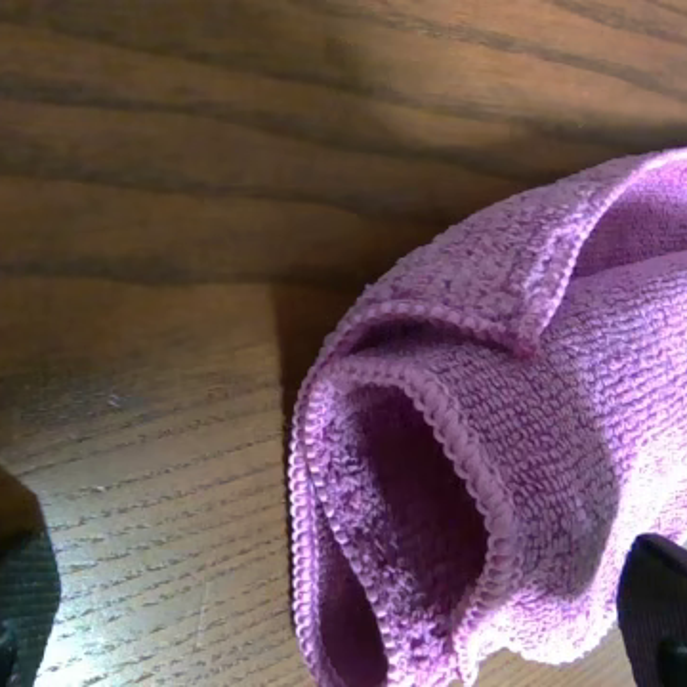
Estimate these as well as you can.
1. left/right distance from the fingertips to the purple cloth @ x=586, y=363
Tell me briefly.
My estimate is 0.045 m to the right.
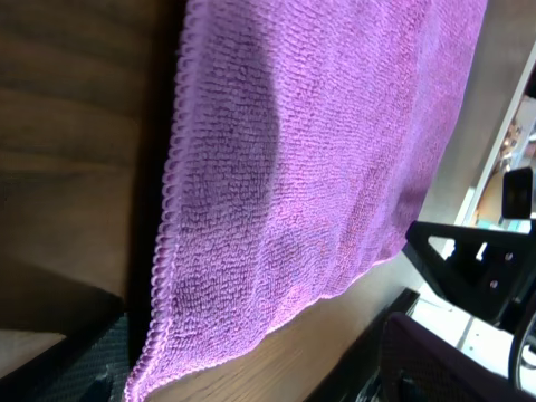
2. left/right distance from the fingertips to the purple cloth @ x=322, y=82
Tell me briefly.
My estimate is 0.025 m to the right.
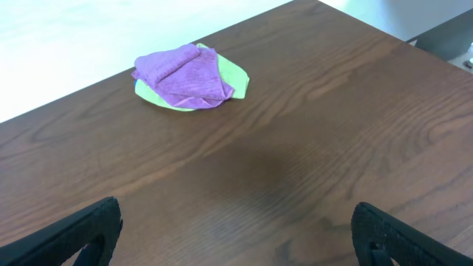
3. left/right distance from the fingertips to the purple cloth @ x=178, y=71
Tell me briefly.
My estimate is 0.109 m to the left.
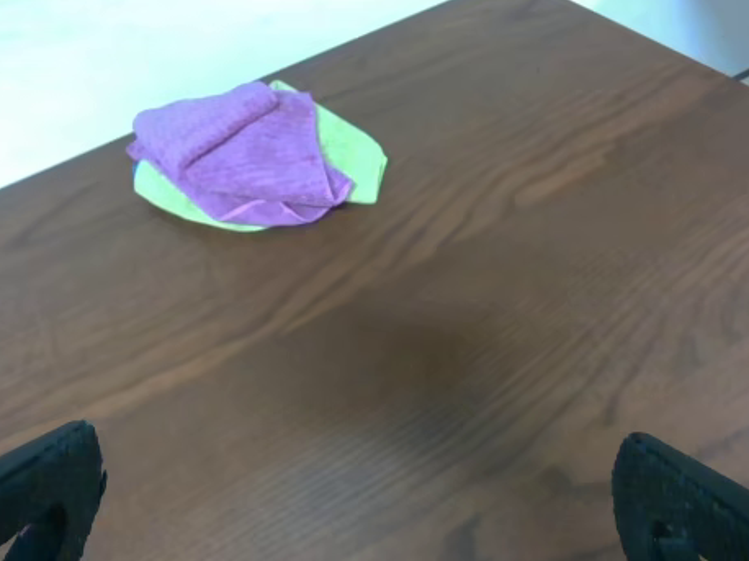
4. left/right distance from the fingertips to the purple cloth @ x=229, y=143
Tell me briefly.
My estimate is 0.108 m to the left.
